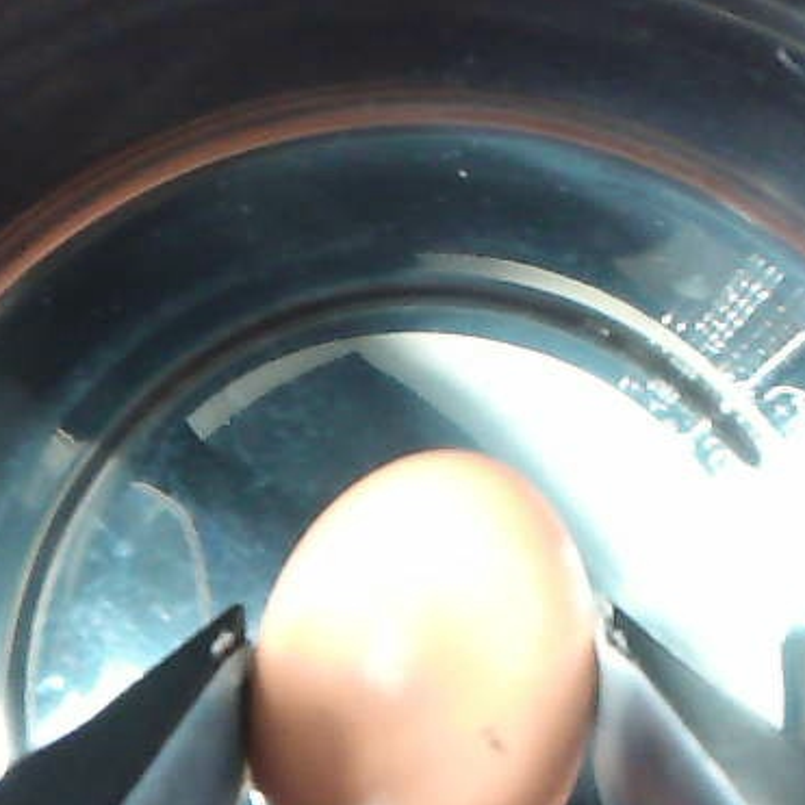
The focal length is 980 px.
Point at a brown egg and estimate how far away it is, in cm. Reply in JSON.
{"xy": [426, 678], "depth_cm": 11.1}
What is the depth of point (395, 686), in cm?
11.1
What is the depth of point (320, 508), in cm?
18.4
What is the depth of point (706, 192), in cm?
15.7
